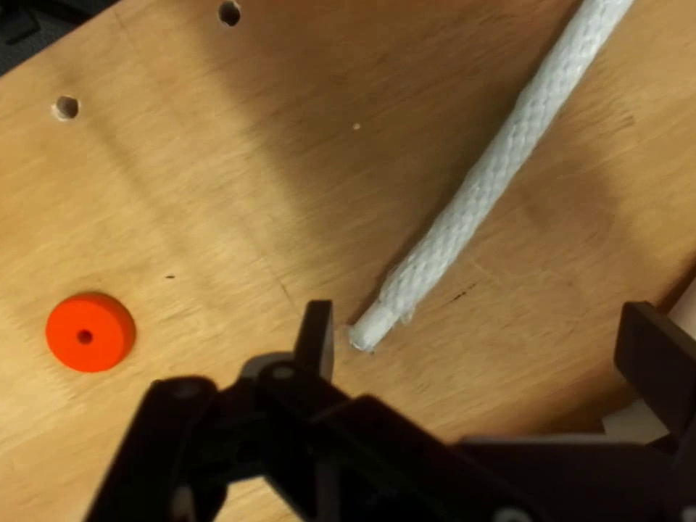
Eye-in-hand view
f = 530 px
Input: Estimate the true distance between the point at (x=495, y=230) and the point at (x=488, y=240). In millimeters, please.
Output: 6 millimeters
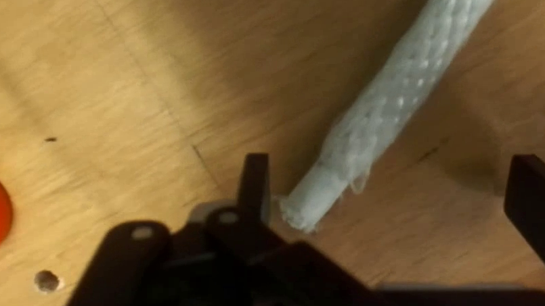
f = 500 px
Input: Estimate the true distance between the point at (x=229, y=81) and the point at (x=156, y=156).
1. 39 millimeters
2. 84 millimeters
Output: 1
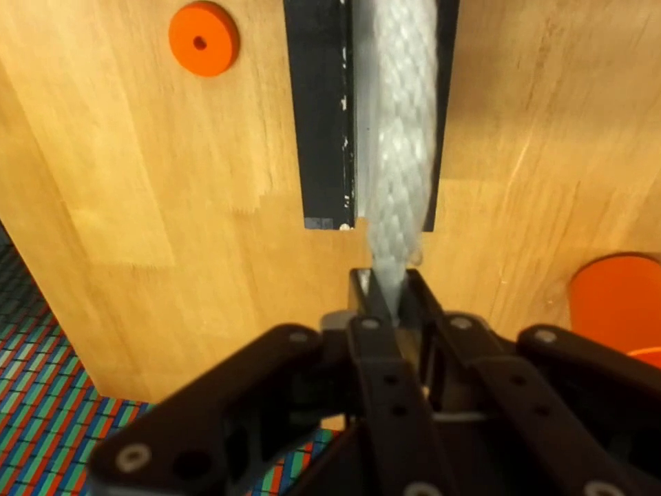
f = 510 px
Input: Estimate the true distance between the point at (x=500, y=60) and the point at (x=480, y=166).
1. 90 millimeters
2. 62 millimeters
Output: 2
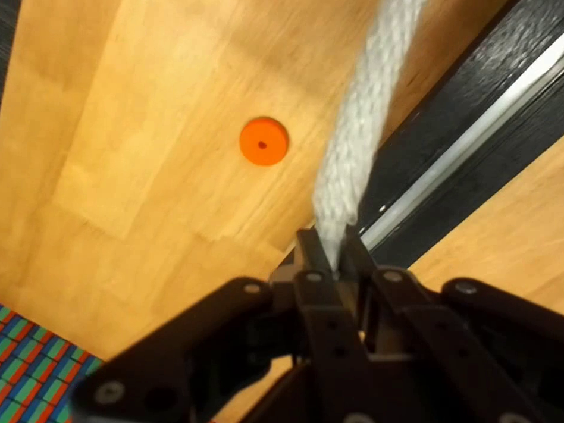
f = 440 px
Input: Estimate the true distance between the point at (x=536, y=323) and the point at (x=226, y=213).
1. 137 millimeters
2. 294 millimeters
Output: 2
